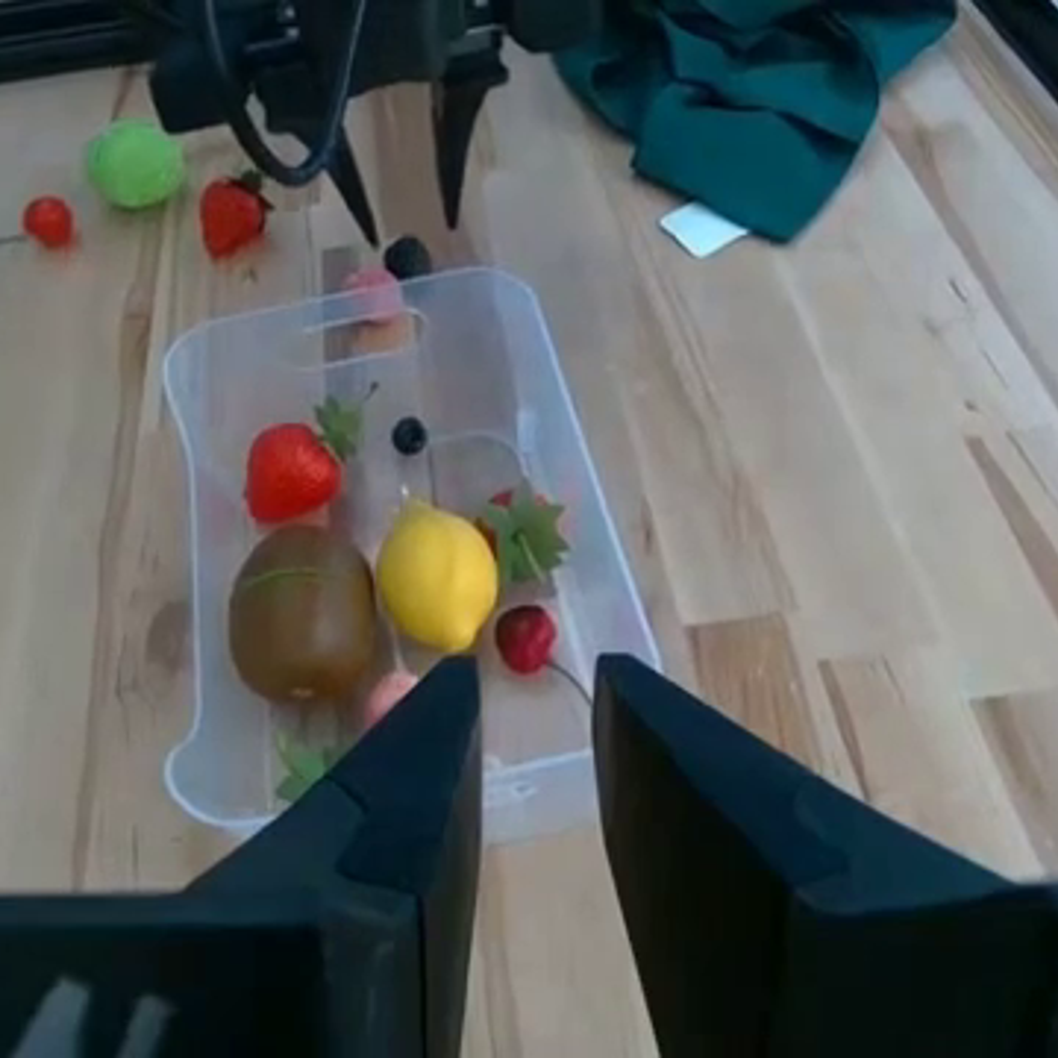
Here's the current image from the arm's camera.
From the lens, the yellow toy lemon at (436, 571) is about 12.9 inches away.
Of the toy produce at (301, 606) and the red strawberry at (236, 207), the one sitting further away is the red strawberry.
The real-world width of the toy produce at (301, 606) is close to 2.0 inches.
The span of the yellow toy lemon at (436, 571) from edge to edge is 1.7 inches.
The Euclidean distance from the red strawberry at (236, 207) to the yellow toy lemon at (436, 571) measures 11.1 inches.
